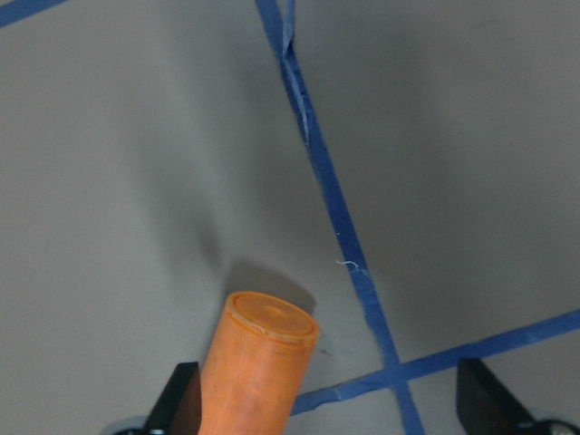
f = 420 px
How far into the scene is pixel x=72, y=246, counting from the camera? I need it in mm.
Close to 221 millimeters.
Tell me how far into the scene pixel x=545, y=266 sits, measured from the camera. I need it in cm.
Looks like 21.0 centimeters.
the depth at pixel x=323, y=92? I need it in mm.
206 millimeters from the camera.
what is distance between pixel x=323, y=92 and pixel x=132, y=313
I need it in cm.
I'd say 15.2 centimeters.
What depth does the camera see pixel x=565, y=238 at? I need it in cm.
About 20.8 centimeters from the camera.
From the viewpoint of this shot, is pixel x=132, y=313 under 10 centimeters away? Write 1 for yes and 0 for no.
0
